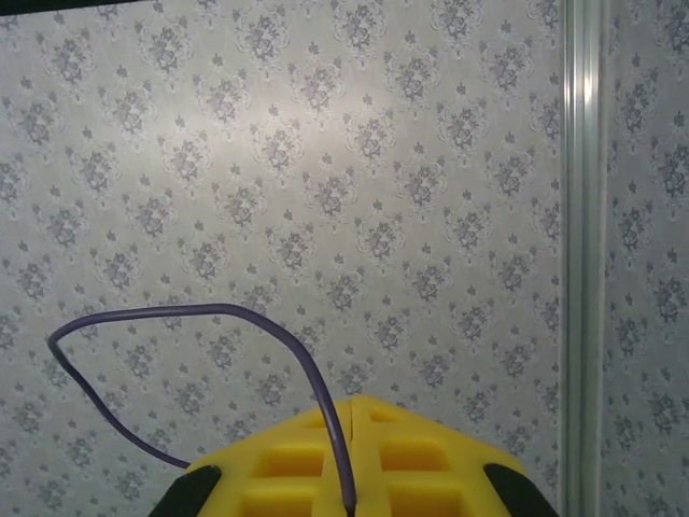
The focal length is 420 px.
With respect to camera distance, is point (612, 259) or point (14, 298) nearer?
point (612, 259)

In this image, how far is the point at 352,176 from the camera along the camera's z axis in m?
0.534

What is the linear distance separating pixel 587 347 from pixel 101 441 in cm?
69.3

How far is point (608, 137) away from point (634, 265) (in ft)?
0.496

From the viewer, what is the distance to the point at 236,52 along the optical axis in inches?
19.68

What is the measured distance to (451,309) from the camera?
57.4 centimetres

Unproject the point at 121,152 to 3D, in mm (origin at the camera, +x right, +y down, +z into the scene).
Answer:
(-281, -133, 521)

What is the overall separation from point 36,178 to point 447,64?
0.532 m

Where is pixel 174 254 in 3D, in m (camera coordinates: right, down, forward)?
(-0.224, -0.006, 0.550)

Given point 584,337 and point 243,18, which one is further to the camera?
point 584,337

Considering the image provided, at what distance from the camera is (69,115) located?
0.510 m

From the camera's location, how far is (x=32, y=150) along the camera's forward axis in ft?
1.698

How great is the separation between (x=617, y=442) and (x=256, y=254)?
52.9 centimetres

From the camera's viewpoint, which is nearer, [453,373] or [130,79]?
[130,79]

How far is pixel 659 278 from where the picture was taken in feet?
1.427

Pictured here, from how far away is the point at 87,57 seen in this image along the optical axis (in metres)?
0.497

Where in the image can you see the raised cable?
(172, 309)

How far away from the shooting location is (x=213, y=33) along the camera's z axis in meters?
0.495
